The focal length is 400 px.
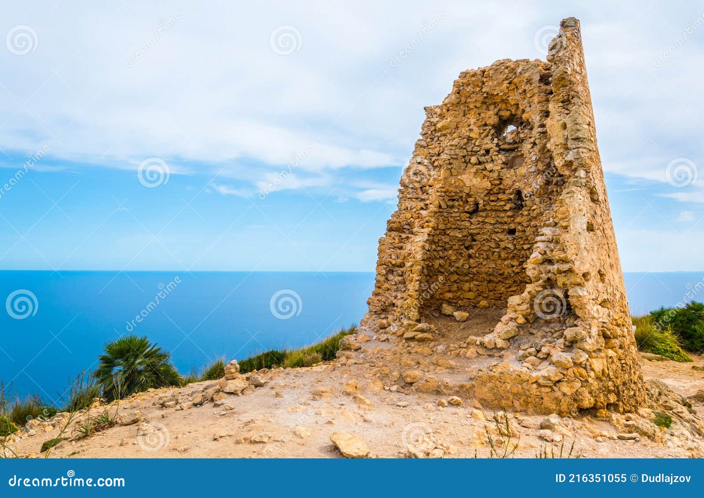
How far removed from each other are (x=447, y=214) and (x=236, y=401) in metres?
4.81

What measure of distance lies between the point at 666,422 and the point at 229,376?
6.26m

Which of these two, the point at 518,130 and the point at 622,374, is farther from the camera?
the point at 518,130

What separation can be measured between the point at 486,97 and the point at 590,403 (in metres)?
5.44

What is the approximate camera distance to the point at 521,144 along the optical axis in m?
7.29

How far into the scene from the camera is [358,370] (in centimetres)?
654

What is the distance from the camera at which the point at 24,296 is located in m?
7.67

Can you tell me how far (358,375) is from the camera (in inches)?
250

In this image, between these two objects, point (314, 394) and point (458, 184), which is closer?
point (314, 394)

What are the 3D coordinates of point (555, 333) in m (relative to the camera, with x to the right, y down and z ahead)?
(2.73, 1.14, 5.42)

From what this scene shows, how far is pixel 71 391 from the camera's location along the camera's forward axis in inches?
245

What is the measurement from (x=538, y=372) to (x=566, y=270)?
145 centimetres

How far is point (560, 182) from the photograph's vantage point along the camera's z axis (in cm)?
651

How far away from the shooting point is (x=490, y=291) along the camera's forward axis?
7453 millimetres

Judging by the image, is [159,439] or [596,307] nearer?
[159,439]

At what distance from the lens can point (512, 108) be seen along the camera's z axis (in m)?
7.36

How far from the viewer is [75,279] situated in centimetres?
7631

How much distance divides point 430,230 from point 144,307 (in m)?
6.57

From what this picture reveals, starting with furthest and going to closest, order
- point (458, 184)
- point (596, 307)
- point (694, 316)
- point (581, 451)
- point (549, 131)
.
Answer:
1. point (694, 316)
2. point (458, 184)
3. point (549, 131)
4. point (596, 307)
5. point (581, 451)

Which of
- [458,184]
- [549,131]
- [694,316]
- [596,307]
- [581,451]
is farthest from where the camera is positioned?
[694,316]

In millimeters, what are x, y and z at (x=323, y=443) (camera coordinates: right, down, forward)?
(-271, 1857, 3846)

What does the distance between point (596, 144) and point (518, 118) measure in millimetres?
1435

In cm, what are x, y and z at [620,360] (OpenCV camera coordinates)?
(365, 151, 548)
